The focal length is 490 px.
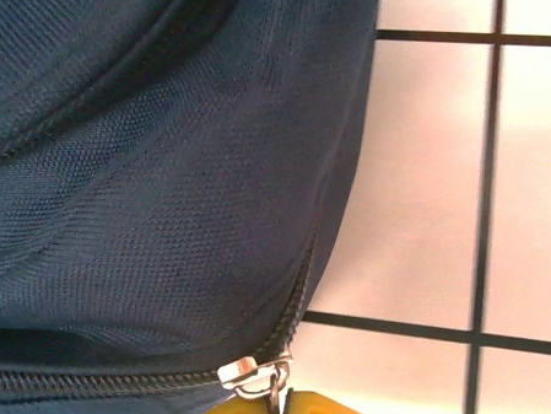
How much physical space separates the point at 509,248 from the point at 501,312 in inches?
0.79

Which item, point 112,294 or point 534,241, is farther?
point 534,241

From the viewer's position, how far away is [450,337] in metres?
0.15

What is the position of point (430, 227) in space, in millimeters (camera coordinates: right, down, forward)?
(49, 7, 155)

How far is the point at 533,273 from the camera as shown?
0.487 ft

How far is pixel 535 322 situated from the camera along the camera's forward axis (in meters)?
0.14

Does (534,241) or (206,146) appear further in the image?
(534,241)

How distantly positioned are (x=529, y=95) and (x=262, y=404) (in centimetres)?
13.6

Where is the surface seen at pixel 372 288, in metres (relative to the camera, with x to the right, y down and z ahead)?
(0.031, 0.026, 0.153)

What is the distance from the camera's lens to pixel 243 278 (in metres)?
0.11

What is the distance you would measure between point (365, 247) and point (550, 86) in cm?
8.0

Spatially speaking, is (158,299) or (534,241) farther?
(534,241)

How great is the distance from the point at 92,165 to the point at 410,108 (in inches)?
4.20

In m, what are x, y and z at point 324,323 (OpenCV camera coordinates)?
(0.016, 0.038, 0.154)

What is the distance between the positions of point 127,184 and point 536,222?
0.12 metres

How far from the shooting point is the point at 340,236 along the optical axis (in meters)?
0.16

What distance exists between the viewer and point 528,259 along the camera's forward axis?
5.89 inches

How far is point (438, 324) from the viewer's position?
0.15 meters

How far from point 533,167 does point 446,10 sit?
6.2 cm

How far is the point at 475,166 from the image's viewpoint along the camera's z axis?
0.519 feet

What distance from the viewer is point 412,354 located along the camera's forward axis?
14.8 cm
